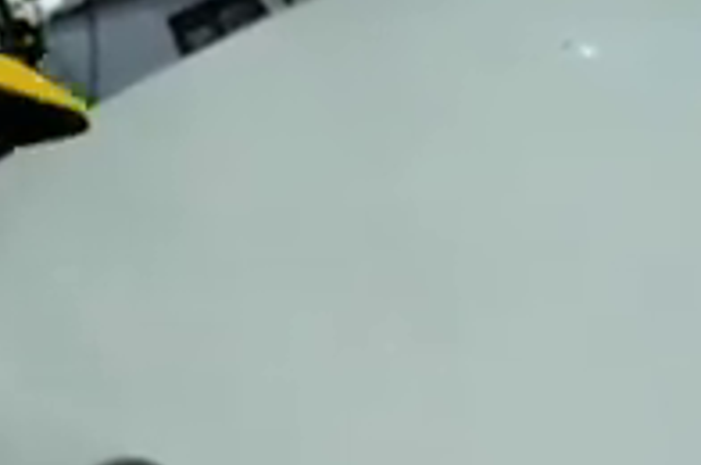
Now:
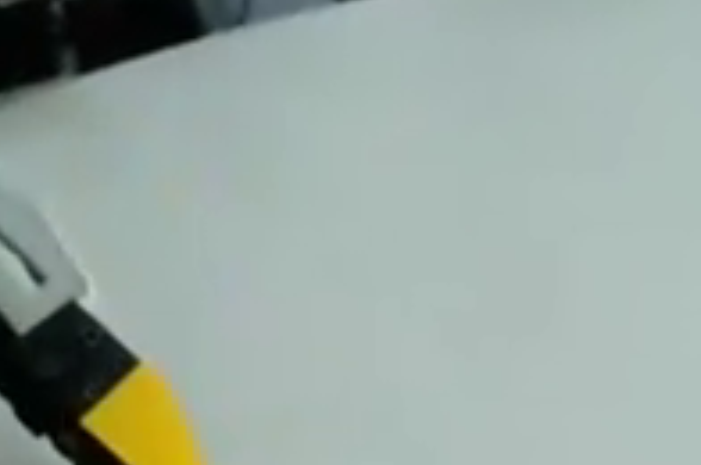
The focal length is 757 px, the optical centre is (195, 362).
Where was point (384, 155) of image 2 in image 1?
[225, 166]
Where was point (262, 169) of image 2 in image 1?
[128, 205]
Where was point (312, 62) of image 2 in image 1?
[159, 115]
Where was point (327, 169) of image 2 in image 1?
[180, 190]
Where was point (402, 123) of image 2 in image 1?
[238, 138]
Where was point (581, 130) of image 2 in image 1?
[390, 99]
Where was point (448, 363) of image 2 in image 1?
[292, 288]
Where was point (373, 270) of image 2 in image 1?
[226, 246]
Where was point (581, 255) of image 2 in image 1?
[393, 186]
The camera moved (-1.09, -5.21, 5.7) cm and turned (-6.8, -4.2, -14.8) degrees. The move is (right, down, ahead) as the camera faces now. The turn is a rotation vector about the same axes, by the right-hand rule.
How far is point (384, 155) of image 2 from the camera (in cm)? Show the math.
In image 1: (225, 166)
Lens distortion: too large to triangulate
Depth by eye ≈ 38.3 cm
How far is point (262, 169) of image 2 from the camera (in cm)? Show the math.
In image 1: (128, 205)
Lens distortion: small
Without the rotation = (128, 205) rotated by (6.8, 4.2, 14.8) degrees = (237, 105)
Disparity in y = 105 - 169 = -64 px
Pixels from centre = 105 - 362 = -257 px
Depth = (focal length × move down - pixels from centre × move ahead) / disparity = (757 × (-5.21) - (-257) × 5.7) / (-64) = (-3943.97 - (-1464.9)) / (-64) = -2479.07 / (-64) = 38.7 cm
